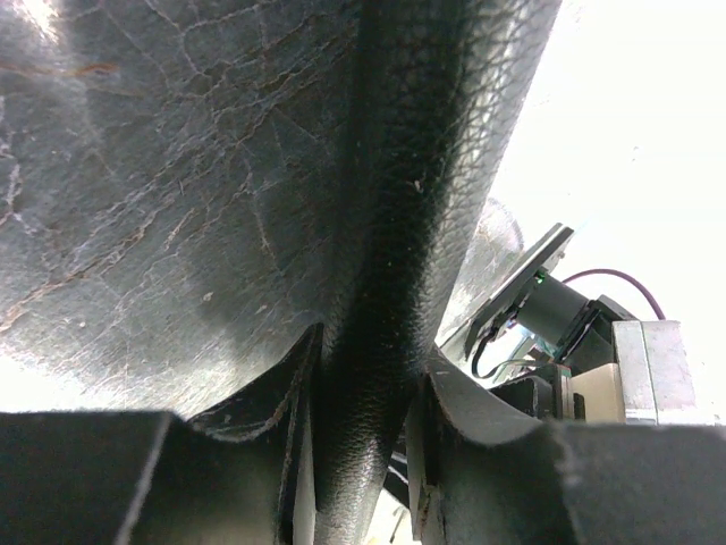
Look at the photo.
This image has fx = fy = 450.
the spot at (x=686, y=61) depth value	0.508 meters
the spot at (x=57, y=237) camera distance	0.087 meters
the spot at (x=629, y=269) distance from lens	0.719 meters
